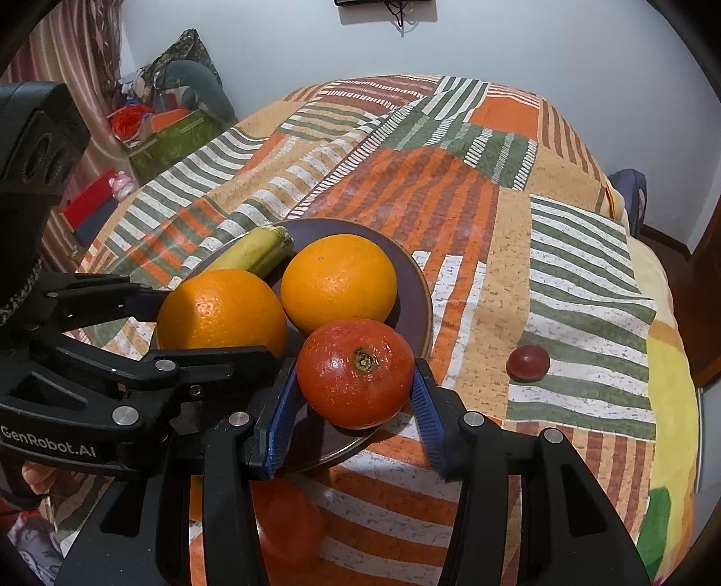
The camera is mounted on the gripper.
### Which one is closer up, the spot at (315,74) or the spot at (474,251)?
The spot at (474,251)

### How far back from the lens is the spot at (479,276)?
6.8 inches

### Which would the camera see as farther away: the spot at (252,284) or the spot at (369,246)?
The spot at (369,246)

